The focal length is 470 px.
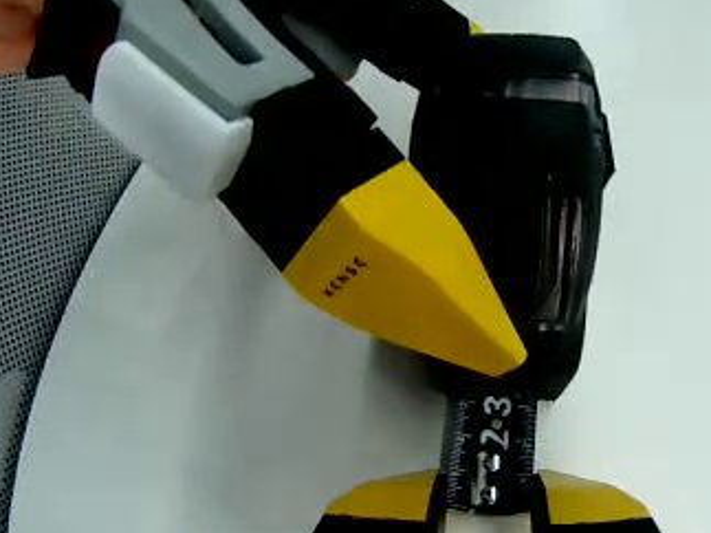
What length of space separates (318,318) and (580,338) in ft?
0.32

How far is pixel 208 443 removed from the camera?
15.4 cm

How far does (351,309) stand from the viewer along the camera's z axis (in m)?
0.09

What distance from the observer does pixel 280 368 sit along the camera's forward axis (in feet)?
0.53

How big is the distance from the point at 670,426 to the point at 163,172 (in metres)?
0.15

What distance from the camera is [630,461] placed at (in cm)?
11.1

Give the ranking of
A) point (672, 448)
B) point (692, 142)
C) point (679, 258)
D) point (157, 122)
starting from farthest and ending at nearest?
1. point (692, 142)
2. point (679, 258)
3. point (672, 448)
4. point (157, 122)

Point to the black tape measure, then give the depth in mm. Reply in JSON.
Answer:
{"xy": [513, 210], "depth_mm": 95}

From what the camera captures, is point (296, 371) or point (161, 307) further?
point (161, 307)

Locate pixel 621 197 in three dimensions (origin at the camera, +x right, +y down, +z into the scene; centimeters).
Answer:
(10.5, -2.8, 16.3)

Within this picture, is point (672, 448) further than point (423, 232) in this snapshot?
Yes

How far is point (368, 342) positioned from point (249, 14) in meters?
0.11

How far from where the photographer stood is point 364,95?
0.24 meters

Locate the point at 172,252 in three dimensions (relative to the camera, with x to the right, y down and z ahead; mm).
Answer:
(-89, -6, 213)

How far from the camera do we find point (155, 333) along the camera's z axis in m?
0.19

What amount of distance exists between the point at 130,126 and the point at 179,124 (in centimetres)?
1.2

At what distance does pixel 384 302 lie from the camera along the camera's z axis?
0.277ft

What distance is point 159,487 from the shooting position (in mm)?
149
